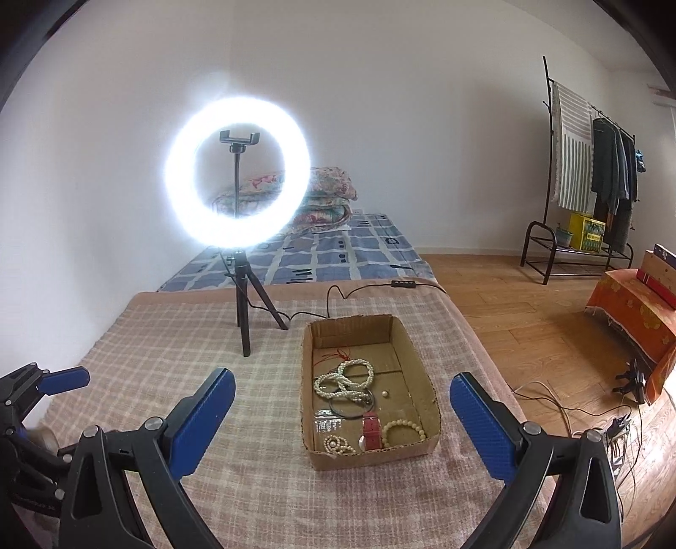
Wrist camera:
Query: Which one is closer to the lens, the surface at x=152, y=115 or the surface at x=419, y=490, in this image?
Result: the surface at x=419, y=490
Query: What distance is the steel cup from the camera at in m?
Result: I can't answer that: there isn't a steel cup in the photo.
Query: Give the pixel coordinates of the red strap watch.
Result: x=371, y=430
Query: Point to the pink checked woven blanket, then give the depth in m.
Result: x=178, y=350, 0.489 m
